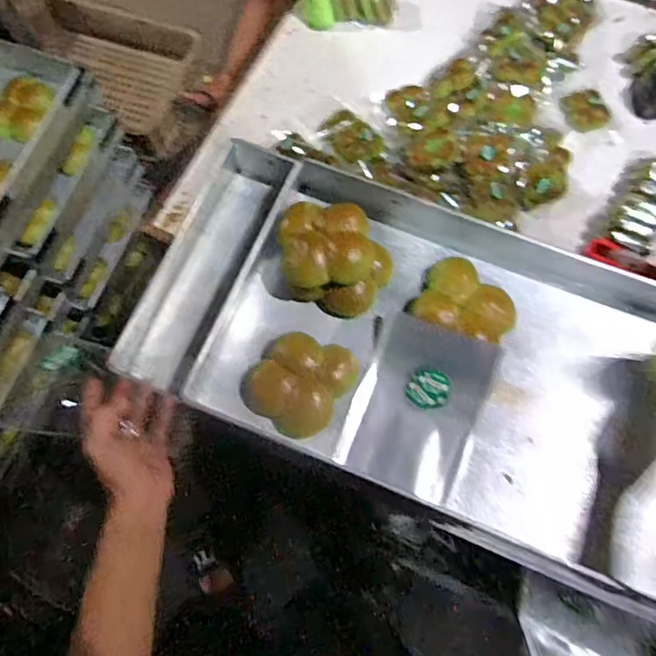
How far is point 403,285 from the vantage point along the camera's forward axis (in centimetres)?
73.2

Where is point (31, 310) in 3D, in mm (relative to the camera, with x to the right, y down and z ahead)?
(-603, -36, 1107)

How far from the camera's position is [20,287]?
107.8 centimetres

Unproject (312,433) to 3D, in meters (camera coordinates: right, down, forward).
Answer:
(-0.018, 0.126, 0.655)

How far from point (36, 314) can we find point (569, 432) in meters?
1.01

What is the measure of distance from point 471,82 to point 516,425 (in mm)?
1074

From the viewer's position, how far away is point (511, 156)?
1308 mm

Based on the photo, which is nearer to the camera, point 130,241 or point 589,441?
point 589,441

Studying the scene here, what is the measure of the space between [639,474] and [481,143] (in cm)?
88.8

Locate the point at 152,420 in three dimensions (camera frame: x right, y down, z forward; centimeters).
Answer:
(-17.3, 9.1, 53.9)

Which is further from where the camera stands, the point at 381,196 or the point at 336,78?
the point at 336,78

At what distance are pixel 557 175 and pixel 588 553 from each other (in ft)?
3.28

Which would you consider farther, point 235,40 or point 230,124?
point 235,40

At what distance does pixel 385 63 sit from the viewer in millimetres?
1532

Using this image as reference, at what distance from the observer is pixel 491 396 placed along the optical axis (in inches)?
26.37

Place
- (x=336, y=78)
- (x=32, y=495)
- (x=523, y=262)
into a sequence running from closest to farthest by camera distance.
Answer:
(x=523, y=262) < (x=32, y=495) < (x=336, y=78)

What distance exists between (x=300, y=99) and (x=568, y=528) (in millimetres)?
1307

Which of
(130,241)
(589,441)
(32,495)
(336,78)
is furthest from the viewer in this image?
(336,78)

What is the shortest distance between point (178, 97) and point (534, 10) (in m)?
1.10

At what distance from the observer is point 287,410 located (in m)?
0.66

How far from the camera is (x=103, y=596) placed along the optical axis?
417 millimetres

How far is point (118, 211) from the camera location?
51.64 inches

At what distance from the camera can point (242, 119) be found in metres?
1.50
